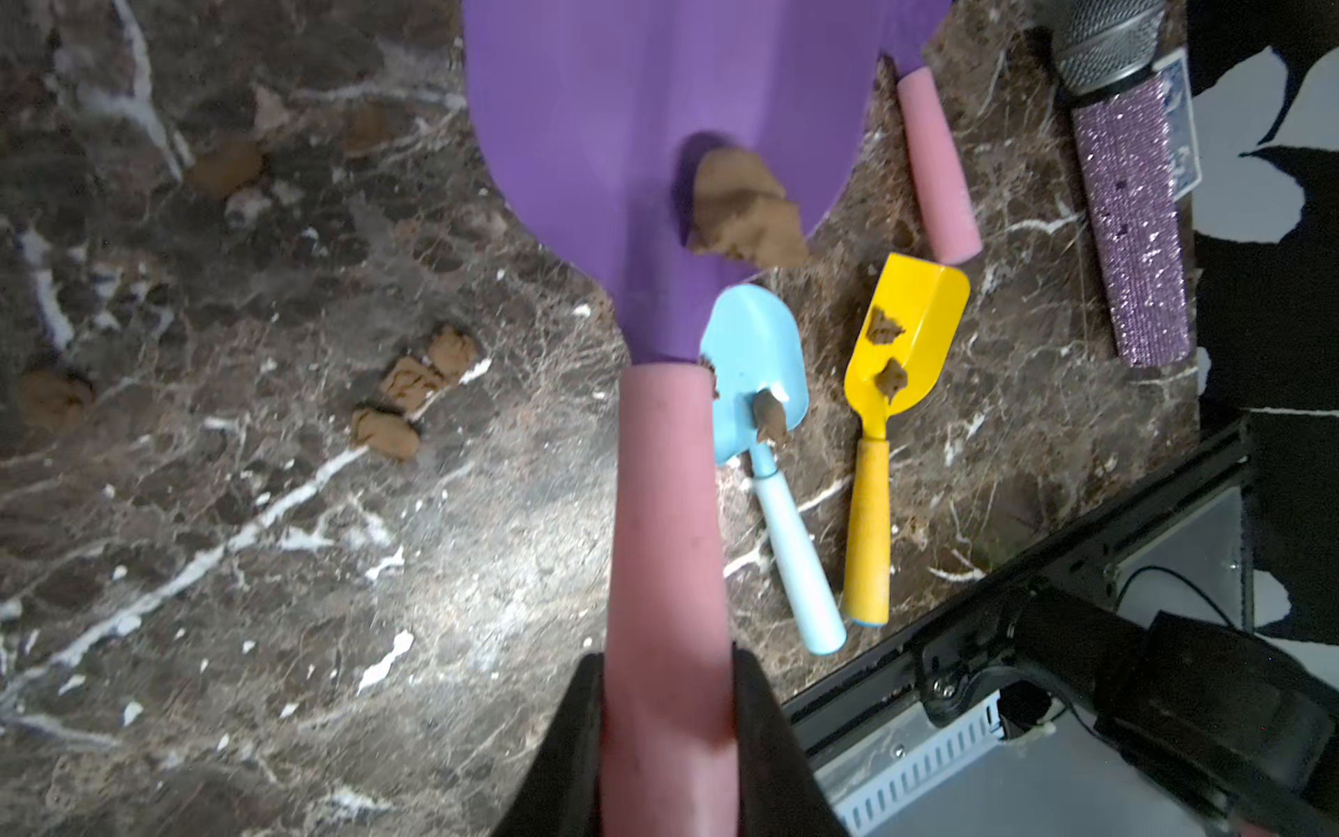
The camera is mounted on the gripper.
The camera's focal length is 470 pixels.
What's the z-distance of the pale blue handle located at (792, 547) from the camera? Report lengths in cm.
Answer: 26.3
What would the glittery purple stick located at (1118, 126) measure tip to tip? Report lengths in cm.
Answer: 17.6
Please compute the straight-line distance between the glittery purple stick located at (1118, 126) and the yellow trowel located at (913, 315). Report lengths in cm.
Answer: 17.5
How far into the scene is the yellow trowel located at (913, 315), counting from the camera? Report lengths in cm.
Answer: 28.0
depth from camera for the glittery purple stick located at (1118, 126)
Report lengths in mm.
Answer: 292
